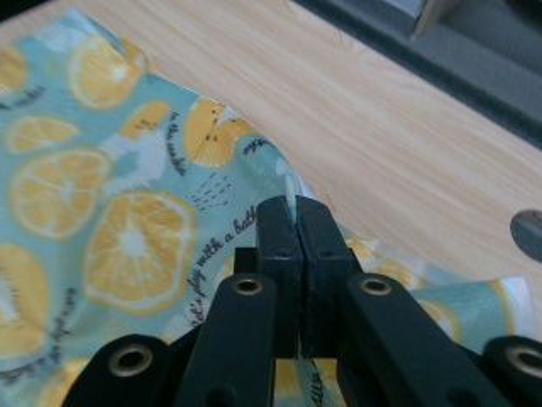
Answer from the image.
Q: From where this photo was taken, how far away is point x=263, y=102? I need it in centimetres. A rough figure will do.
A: 36 centimetres
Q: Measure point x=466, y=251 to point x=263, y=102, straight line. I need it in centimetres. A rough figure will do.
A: 22 centimetres
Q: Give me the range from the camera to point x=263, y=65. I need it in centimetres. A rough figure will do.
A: 39 centimetres
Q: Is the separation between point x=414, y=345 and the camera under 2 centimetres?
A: No
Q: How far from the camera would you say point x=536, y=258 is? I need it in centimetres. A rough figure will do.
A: 29 centimetres
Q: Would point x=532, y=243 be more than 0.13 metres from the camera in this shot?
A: Yes
